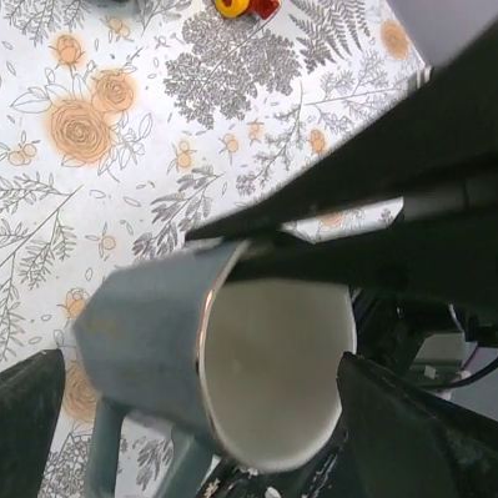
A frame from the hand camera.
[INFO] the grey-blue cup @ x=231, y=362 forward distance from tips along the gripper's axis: 3 centimeters
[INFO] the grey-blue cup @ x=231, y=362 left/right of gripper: Right
